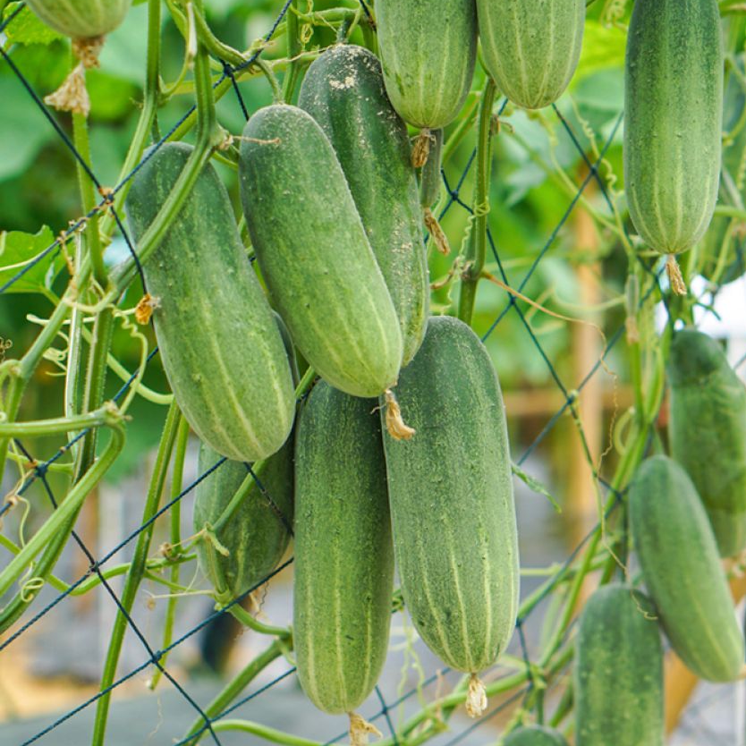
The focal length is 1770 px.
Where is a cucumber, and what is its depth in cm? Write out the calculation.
Position in the image: (453, 499)
Opposite edges: (443, 317), (470, 672)
Span in pixels = √((470 - 443)² + (672 - 317)²) = 356 px
Physical span ≈ 17.0 cm
Distance = focal length × physical span / span in pixels = 1770 × 17.0 / 356 = 84.5 cm
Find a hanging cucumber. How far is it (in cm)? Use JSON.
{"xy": [673, 112], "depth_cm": 88.7}
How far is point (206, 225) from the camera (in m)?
0.804
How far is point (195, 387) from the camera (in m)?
0.791
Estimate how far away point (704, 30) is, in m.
0.906
